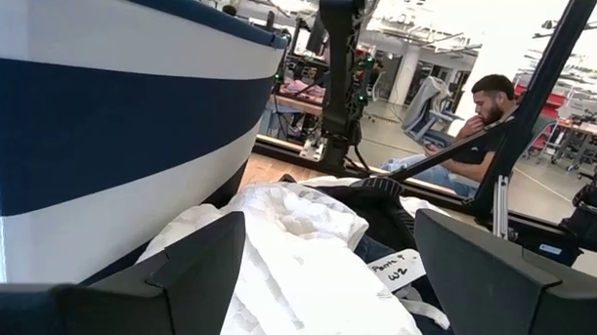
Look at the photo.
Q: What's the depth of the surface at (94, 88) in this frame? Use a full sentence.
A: From the viewpoint of this photo, the surface at (94, 88) is 13.4 cm away.
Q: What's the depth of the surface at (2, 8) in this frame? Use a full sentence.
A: From the viewpoint of this photo, the surface at (2, 8) is 9.9 cm away.
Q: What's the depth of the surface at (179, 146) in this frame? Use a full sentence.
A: From the viewpoint of this photo, the surface at (179, 146) is 21.2 cm away.
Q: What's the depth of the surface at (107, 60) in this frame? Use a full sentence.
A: From the viewpoint of this photo, the surface at (107, 60) is 13.4 cm away.
